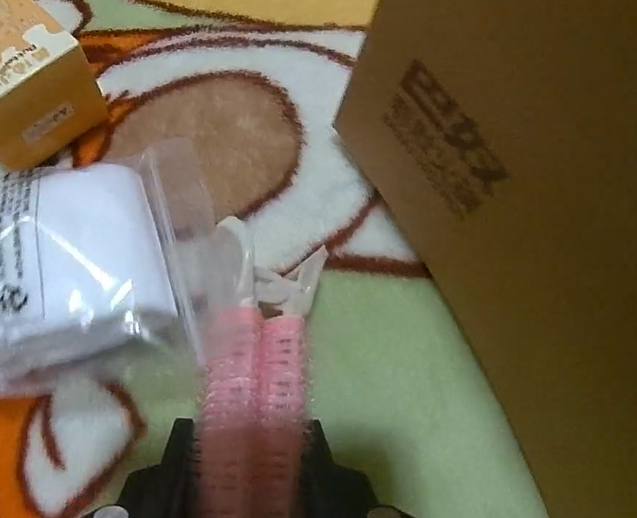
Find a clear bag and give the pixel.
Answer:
(12, 283)

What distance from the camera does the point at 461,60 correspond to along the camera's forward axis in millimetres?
94

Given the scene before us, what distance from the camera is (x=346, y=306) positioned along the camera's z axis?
145 millimetres

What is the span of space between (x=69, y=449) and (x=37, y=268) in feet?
0.186

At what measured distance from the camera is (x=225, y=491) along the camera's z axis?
88mm

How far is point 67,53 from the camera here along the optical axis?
0.124 meters

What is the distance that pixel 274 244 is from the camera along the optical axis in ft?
0.489

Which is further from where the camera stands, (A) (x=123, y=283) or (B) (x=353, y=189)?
(B) (x=353, y=189)

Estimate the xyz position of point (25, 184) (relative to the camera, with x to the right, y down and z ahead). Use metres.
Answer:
(-0.084, -0.024, 0.110)

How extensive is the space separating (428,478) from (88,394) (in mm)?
110

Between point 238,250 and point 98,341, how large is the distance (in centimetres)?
4.9

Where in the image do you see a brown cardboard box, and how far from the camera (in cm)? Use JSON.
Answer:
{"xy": [619, 172], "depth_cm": 6.9}

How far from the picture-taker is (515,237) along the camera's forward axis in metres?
0.105

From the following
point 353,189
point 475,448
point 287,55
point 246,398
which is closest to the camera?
point 246,398

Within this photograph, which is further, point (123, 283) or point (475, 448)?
point (475, 448)

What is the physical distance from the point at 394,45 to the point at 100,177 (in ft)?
0.298

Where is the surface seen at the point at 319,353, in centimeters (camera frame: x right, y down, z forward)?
(0.0, 2.9, 13.7)

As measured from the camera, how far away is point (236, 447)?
0.308ft

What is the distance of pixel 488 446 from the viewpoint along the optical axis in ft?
0.442
